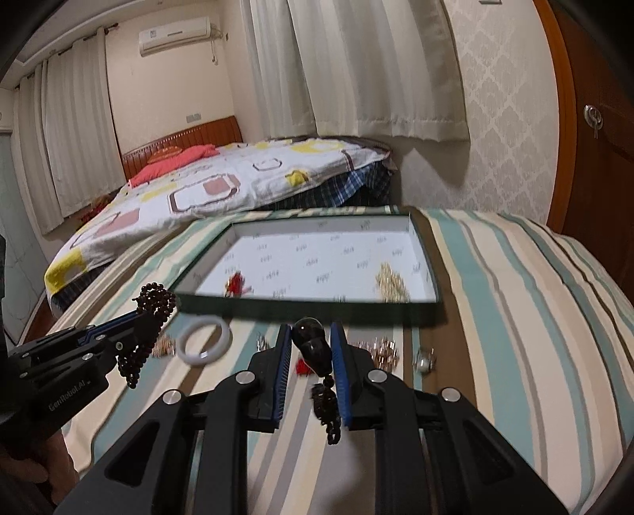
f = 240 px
Report the depth value at the spot at (476, 447). (Unit: centimeters)
Answer: From the viewpoint of this photo, the spot at (476, 447) is 4.3 cm away.
what is distance of the spot at (469, 303) to the camera
(Unit: centimeters)
Answer: The range from the camera to the spot at (469, 303) is 23.6 cm.
Could you work out the distance between the spot at (476, 447) and the spot at (155, 383)? (Unit: centimeters)
Answer: The straight-line distance between the spot at (476, 447) and the spot at (155, 383) is 28.4 cm.
How far back from the spot at (155, 383) is the spot at (273, 76) along the optical axis? (Unit: centimeters)
Answer: The distance from the camera to the spot at (273, 76) exceeds that to the spot at (155, 383) by 96.6 cm.
Say the depth of the spot at (506, 376). (Unit: centimeters)
Answer: The scene depth at the spot at (506, 376) is 15.4 cm.
Estimate the real-world distance between the spot at (273, 76) and the spot at (292, 438). (Unit: centimeters)
Answer: Measured in 3D, the distance from the spot at (273, 76) to the spot at (292, 438) is 173.2 cm.
Tell me the distance from the camera to the spot at (292, 438). (Unit: centimeters)
Answer: The distance between the camera and the spot at (292, 438) comes out to 15.8 cm.
